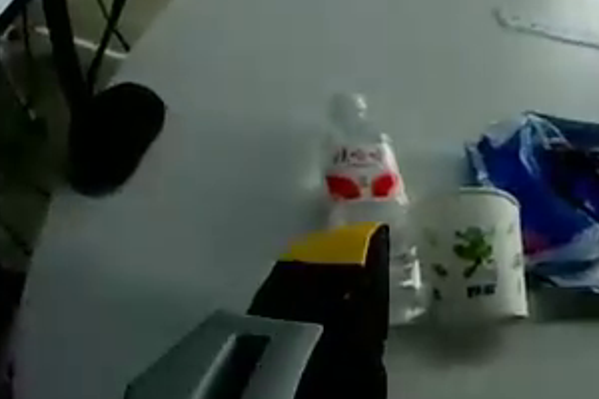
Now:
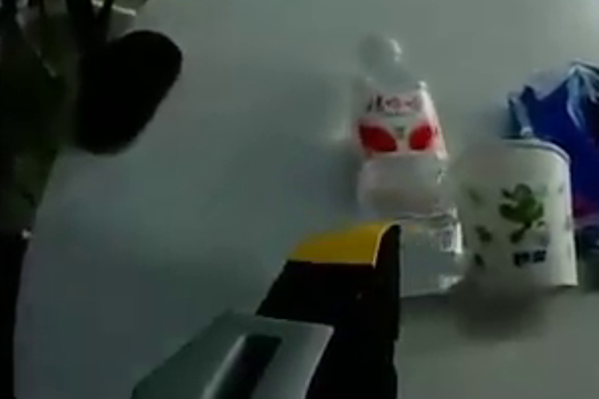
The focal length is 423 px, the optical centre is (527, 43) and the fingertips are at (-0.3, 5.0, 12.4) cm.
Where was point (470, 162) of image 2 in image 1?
[427, 207]
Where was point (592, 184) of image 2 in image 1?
[543, 224]
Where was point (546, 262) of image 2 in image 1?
[495, 294]
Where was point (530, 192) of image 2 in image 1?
[480, 233]
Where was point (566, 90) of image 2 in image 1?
[518, 139]
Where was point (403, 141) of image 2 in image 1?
[366, 188]
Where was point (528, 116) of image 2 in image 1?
[483, 163]
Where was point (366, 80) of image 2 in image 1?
[333, 134]
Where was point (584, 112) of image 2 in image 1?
[536, 159]
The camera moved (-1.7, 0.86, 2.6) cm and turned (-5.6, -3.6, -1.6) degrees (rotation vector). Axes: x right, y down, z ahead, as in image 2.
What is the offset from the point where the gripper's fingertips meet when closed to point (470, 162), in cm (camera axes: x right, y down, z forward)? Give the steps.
In image 1: (427, 207)
Lens distortion: too large to triangulate
Depth by eye ≈ 22.3 cm
Right of the camera ≈ -3.1 cm
Down from the camera ≈ 6.5 cm
From the fingertips = (right, down, depth) − fingertips = (-3.1, 6.5, 22.3) − (-0.3, 5.0, 12.4) = (-2.8, 1.5, 9.9) cm
Between the fingers? no
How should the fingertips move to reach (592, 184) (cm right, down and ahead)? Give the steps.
In image 1: (543, 224)
Lens distortion: too large to triangulate
Depth by eye ≈ 28.0 cm
Right of the camera ≈ 4.5 cm
Down from the camera ≈ 9.8 cm
From the fingertips = (right, down, depth) − fingertips = (4.5, 9.8, 28.0) − (-0.3, 5.0, 12.4) = (4.8, 4.8, 15.6) cm
Between the fingers? no
